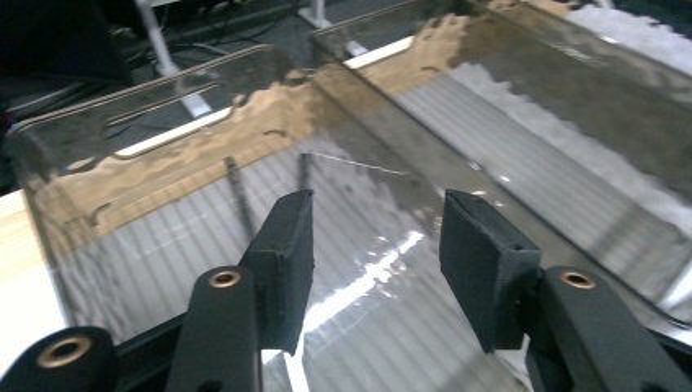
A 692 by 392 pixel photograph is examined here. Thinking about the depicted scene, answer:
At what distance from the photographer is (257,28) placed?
1693 millimetres

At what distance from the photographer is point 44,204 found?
0.548 feet

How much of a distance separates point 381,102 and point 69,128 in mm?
177

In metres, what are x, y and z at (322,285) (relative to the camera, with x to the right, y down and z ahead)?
(-0.014, 0.054, 0.215)

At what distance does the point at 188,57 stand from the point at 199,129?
1481mm

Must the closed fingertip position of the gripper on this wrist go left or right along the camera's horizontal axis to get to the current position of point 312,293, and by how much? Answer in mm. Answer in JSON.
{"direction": "left", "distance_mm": 30}

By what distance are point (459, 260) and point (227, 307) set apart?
0.056 metres

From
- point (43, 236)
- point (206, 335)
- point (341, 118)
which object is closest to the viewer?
point (206, 335)

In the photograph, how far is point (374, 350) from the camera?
194 millimetres

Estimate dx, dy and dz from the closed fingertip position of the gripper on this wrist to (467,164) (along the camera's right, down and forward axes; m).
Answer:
(0.052, -0.024, 0.067)

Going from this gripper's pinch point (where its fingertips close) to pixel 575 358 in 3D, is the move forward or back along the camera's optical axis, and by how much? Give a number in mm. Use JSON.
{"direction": "back", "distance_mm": 60}

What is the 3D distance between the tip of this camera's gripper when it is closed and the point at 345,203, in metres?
0.139

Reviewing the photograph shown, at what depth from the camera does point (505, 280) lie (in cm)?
7.1

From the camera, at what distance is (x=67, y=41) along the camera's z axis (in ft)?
3.499

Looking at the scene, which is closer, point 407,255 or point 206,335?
point 206,335

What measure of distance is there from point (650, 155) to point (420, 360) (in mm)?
219

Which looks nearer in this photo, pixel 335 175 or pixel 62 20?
pixel 335 175

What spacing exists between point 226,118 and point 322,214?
101 millimetres

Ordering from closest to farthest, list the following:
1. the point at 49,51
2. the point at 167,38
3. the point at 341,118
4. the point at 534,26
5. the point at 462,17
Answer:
the point at 341,118, the point at 534,26, the point at 462,17, the point at 49,51, the point at 167,38

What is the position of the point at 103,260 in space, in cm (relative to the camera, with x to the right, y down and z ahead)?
(-14.6, 3.9, 21.2)

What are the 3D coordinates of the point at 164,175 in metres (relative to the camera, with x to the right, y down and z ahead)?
(-0.131, -0.015, 0.254)

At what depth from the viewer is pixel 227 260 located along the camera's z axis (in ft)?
0.724

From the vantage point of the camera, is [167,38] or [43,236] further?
[167,38]

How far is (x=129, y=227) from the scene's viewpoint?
23.2cm

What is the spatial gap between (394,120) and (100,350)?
18.5cm

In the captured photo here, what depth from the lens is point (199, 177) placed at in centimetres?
26.1

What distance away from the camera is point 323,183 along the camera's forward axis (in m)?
0.261
